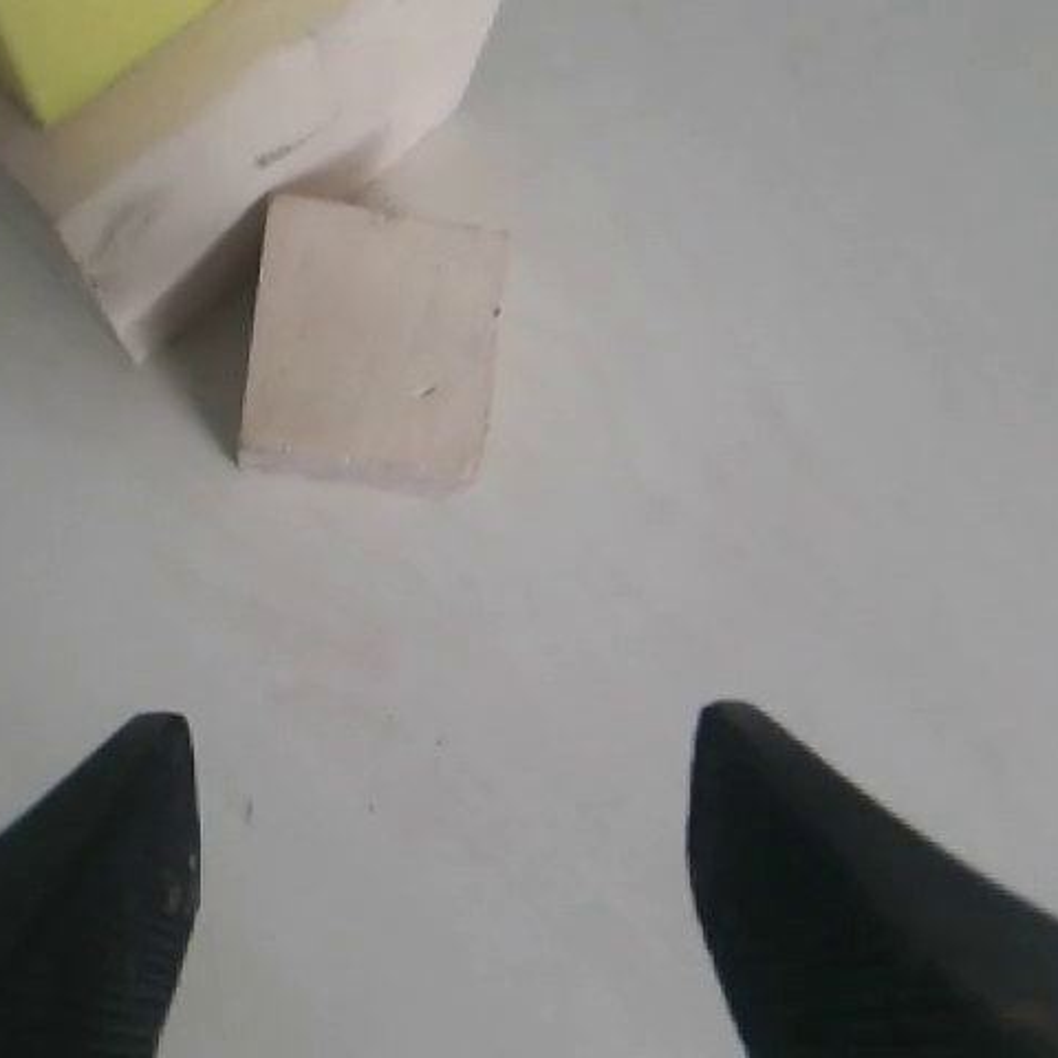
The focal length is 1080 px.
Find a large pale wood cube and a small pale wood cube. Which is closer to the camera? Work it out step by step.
Large pale wood cube: pixel (270, 98), depth ≈ 13.9 cm
Small pale wood cube: pixel (378, 303), depth ≈ 16.9 cm
Depths: 13.9 < 16.9
Closer to the camera: large pale wood cube
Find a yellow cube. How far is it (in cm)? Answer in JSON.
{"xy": [54, 54], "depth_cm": 11.1}
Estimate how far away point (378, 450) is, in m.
0.167
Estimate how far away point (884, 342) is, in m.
0.224
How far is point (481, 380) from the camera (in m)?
0.171
